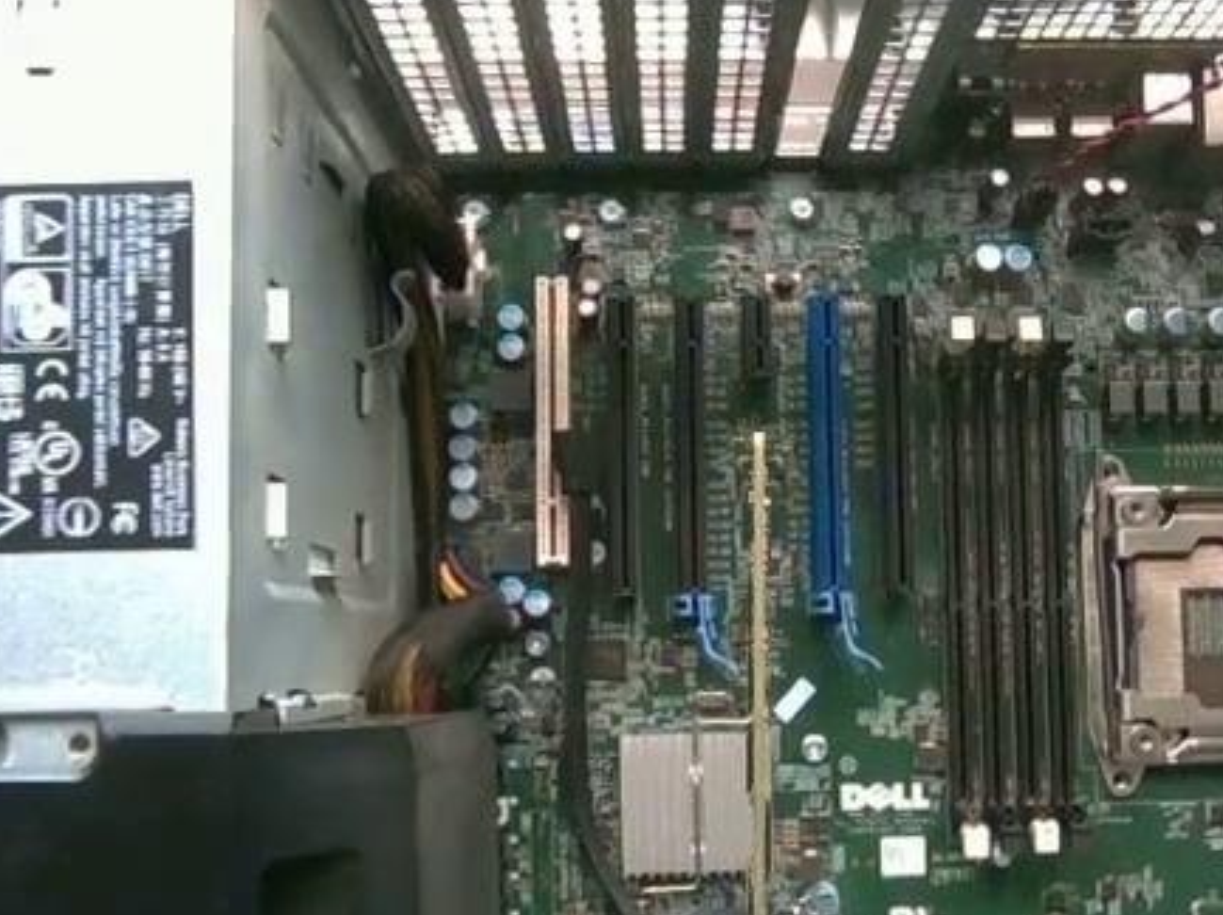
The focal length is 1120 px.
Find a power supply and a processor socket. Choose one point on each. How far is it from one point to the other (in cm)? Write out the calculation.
Power supply: pixel (40, 365), depth ≈ 19.0 cm
Processor socket: pixel (1210, 619), depth ≈ 33.7 cm
Difference in the image plane ≈ 27.3 cm
Depth difference = 33.7 - 19.0 = 14.7 cm
Distance = √(difference in the image plane² + depth difference²) = √(27.3² + 14.7²) = 31.0 cm
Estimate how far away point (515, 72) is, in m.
0.284
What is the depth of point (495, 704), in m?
0.323
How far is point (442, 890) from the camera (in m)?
0.235
